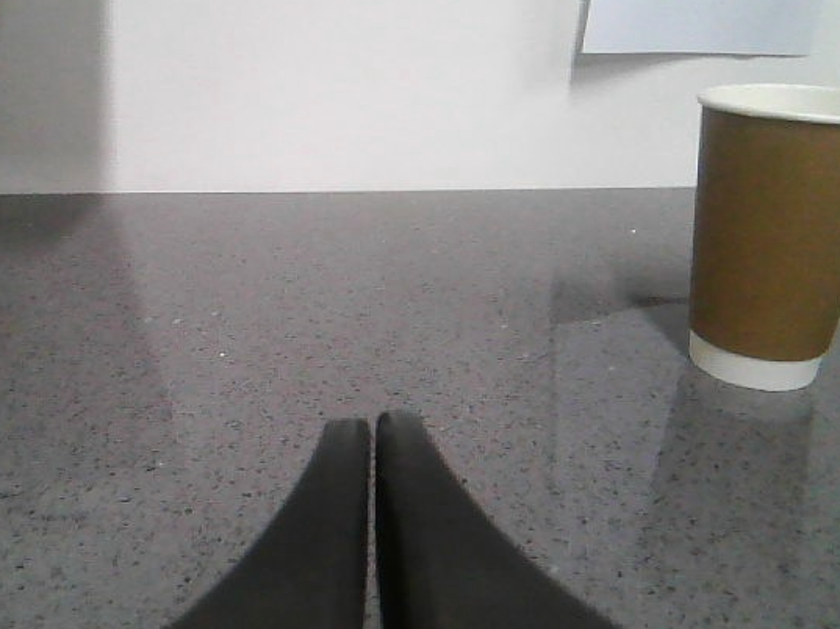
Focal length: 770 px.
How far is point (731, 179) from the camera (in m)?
0.34
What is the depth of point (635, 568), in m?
0.25
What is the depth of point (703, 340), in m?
0.38
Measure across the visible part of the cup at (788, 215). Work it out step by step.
Real size ≈ 14.7 cm
Opposite edges: (780, 389), (795, 85)
Apparent size = √((795 − 780)² + (389 − 85)²) = 304 px
